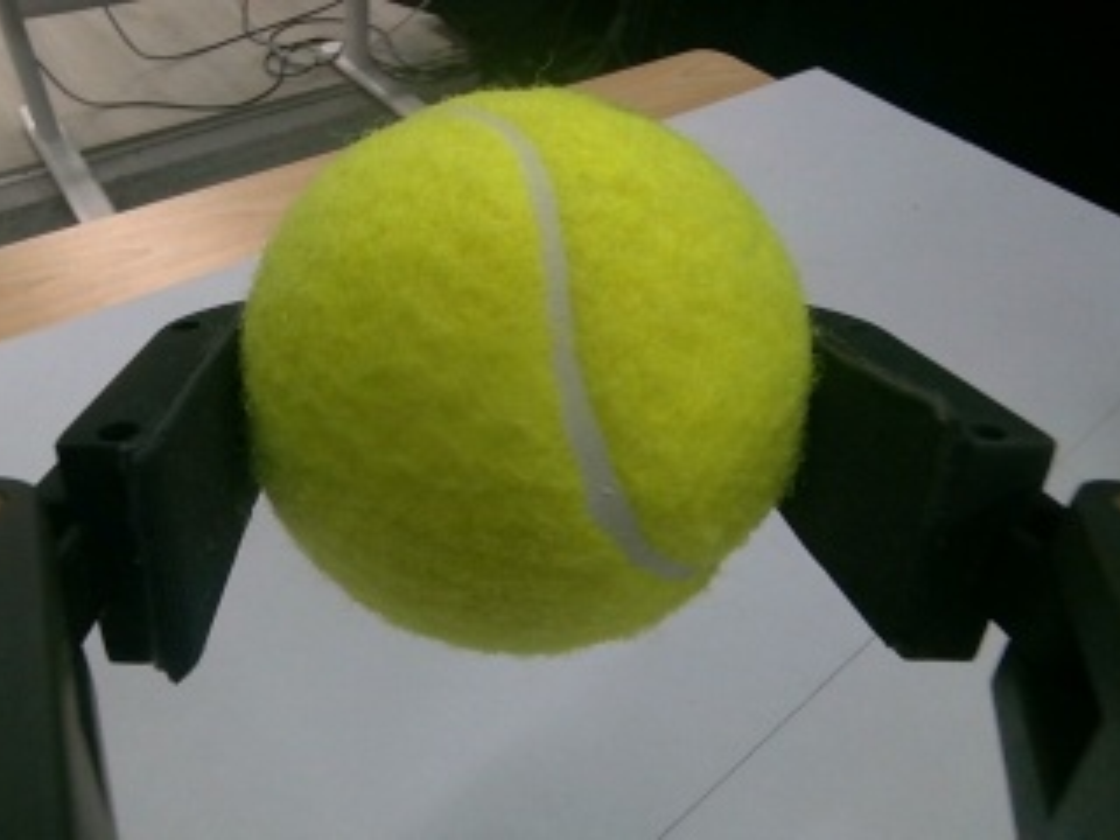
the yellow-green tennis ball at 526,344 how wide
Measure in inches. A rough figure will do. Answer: 2 inches.
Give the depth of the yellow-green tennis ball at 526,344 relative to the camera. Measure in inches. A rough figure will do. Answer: 2 inches.
